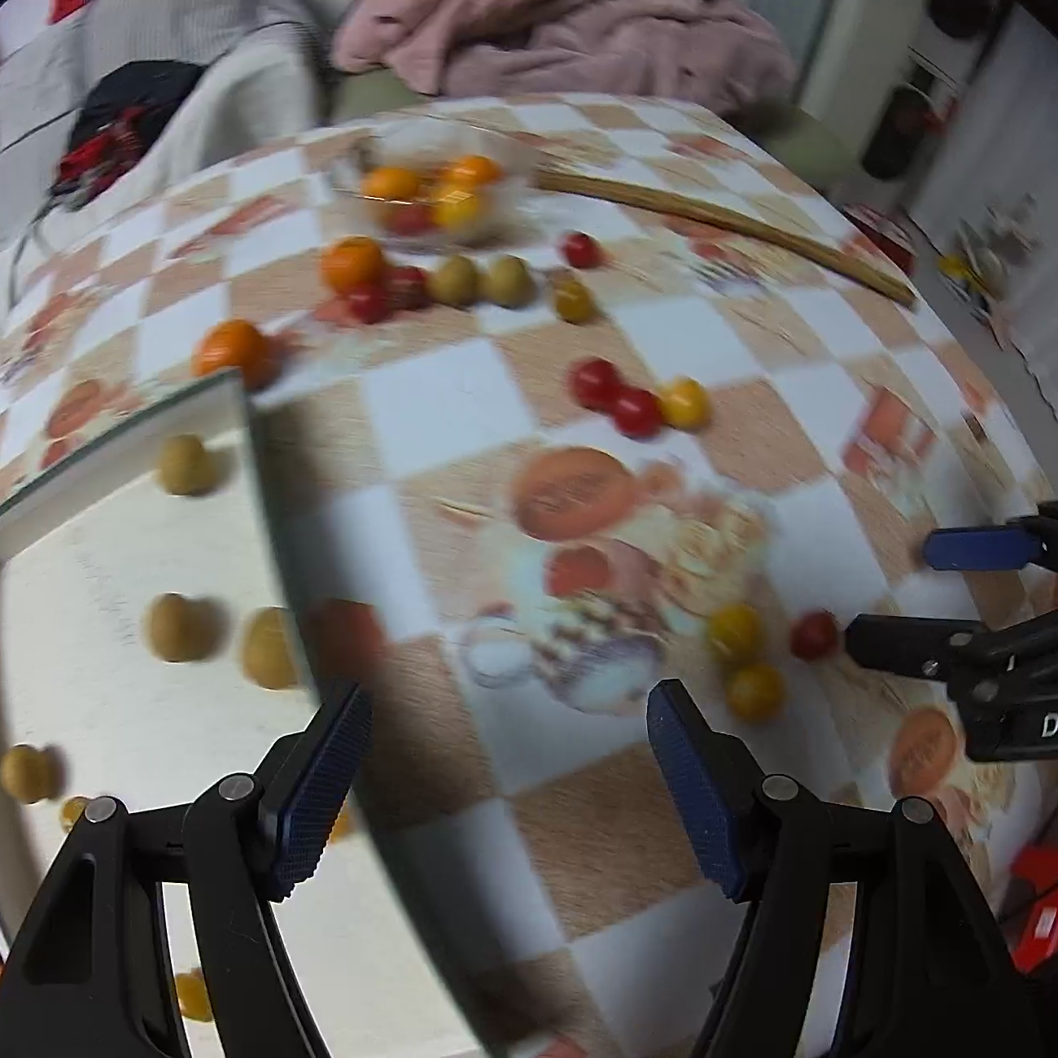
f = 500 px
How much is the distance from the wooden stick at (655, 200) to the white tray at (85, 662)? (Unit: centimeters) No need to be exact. 43cm
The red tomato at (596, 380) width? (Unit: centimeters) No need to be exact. 2cm
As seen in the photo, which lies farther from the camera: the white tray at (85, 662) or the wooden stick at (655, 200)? the wooden stick
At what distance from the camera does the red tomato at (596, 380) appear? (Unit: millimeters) 197mm
